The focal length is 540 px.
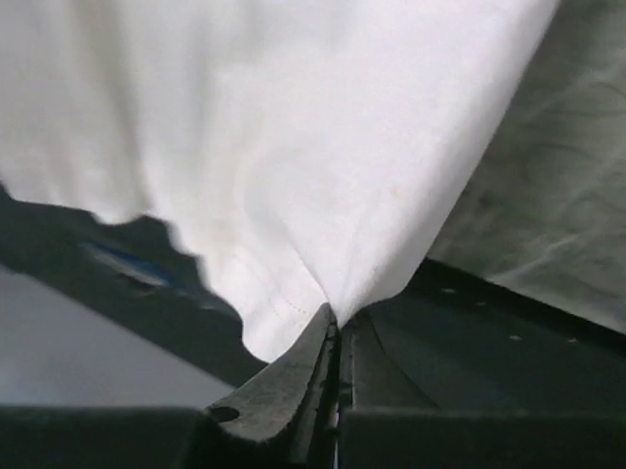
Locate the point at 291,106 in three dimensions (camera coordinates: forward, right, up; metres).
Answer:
(0.180, -0.007, 0.042)

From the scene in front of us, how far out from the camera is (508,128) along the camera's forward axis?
0.144 meters

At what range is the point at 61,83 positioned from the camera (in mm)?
217

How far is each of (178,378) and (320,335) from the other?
0.227 m

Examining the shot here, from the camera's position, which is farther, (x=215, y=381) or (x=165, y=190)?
(x=215, y=381)

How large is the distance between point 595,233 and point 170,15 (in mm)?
153

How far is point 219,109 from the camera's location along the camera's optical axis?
7.71 inches

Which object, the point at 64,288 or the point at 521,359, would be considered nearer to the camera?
the point at 521,359

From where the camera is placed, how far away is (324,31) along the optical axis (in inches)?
6.28

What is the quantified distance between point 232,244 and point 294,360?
0.412ft

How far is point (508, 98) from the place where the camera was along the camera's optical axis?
0.453 feet

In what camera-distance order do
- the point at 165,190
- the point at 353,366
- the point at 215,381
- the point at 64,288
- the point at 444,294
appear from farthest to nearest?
the point at 64,288 → the point at 215,381 → the point at 165,190 → the point at 444,294 → the point at 353,366

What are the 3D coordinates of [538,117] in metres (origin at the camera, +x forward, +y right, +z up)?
(0.138, 0.060, 0.031)

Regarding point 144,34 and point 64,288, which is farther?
point 64,288

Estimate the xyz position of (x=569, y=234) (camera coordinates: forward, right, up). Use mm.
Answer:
(148, 74, 0)

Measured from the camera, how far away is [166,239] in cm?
25.8

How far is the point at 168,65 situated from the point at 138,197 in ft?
0.210

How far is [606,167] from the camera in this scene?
0.133 m

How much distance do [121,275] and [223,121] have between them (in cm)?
13.2

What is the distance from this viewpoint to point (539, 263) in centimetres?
15.7

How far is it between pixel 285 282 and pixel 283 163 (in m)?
0.045

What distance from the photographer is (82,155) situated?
0.233m

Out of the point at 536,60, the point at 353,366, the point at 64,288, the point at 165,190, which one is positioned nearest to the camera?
the point at 353,366
